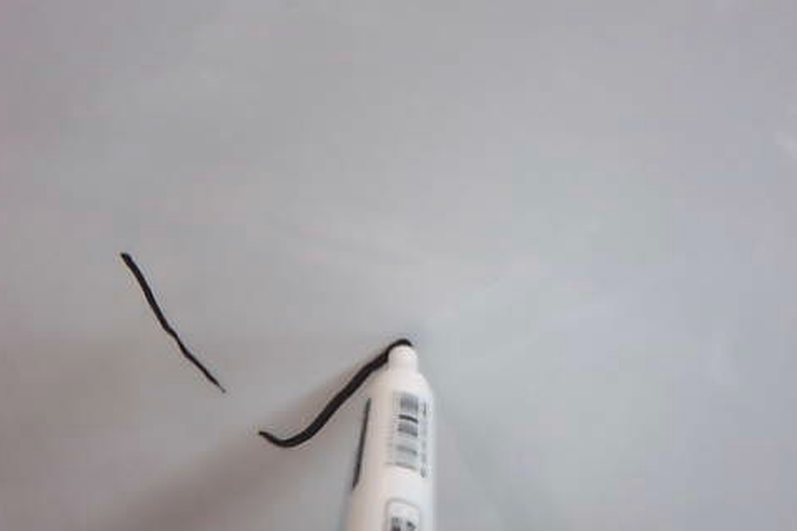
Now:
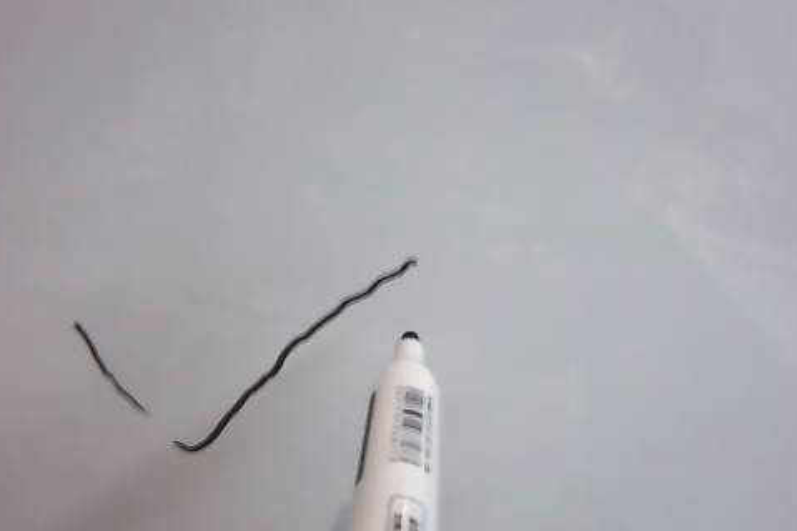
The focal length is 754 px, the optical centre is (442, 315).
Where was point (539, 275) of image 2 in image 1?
out of view
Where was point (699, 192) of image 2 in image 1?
out of view
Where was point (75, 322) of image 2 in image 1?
[125, 251]
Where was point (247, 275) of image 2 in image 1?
[375, 189]
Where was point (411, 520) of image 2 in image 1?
moved
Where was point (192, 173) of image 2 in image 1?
[295, 23]
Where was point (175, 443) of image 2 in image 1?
[262, 434]
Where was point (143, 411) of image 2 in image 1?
[219, 388]
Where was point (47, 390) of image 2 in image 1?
[88, 347]
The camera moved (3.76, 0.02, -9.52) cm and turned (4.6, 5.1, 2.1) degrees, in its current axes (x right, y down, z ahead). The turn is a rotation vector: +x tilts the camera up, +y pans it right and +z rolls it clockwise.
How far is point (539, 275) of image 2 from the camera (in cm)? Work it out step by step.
In image 1: out of view, so can't triangulate
Depth by eye ≈ 25.1 cm
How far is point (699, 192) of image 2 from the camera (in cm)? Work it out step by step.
In image 1: out of view, so can't triangulate
Depth by eye ≈ 23.6 cm
